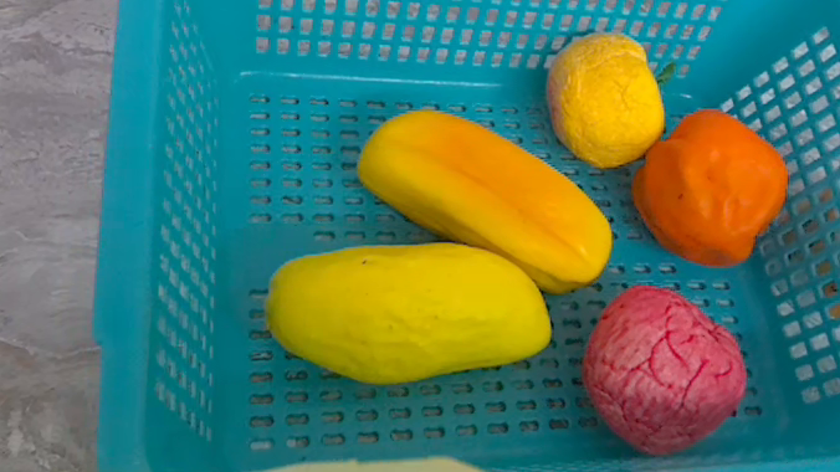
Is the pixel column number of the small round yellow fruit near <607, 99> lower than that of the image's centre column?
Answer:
no
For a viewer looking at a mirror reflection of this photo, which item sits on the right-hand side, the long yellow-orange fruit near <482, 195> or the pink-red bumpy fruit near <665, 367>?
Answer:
the long yellow-orange fruit
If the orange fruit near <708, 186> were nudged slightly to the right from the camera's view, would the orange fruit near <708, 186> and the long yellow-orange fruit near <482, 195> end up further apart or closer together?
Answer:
further apart
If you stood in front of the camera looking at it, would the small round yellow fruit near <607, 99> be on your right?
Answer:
no
